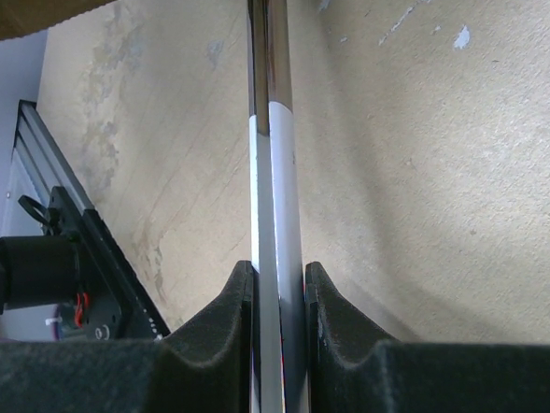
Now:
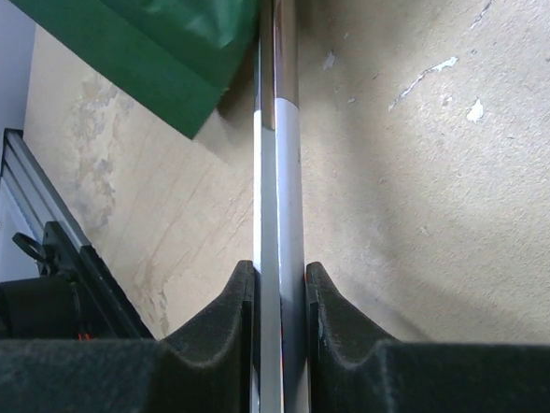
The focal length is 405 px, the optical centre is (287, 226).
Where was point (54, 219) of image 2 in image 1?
[61, 184]
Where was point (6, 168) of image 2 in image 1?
[19, 139]
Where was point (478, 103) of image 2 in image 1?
[465, 29]
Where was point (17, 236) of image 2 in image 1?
[22, 199]
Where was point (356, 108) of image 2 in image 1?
[348, 47]
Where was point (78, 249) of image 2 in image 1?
[82, 212]
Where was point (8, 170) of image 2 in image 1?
[21, 141]
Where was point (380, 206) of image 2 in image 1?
[367, 141]
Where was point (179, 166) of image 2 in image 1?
[179, 121]
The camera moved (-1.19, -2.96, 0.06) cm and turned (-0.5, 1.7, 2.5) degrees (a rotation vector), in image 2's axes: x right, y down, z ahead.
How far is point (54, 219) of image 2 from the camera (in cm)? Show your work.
In image 1: (61, 184)
Lens distortion: small
Without the rotation = (61, 184) rotated by (0.5, -1.7, -2.5) degrees = (43, 190)
Shift in y = 190 - 219 = -29 px
Pixels from centre = 190 - 226 = -36 px
Depth = (focal length × move down - pixels from centre × move ahead) / shift = (405 × (-2.96) - (-36) × 0.06) / (-29) = (-1198.8 - (-2.16)) / (-29) = -1196.64 / (-29) = 41.3 cm
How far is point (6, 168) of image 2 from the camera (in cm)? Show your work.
In image 1: (19, 139)
Lens distortion: small
Without the rotation = (19, 139) rotated by (0.5, -1.7, -2.5) degrees = (-3, 146)
Shift in y = 146 - 168 = -22 px
Pixels from centre = 146 - 226 = -80 px
Depth = (focal length × move down - pixels from centre × move ahead) / shift = (405 × (-2.96) - (-80) × 0.06) / (-22) = (-1198.8 - (-4.8)) / (-22) = -1194 / (-22) = 54.3 cm
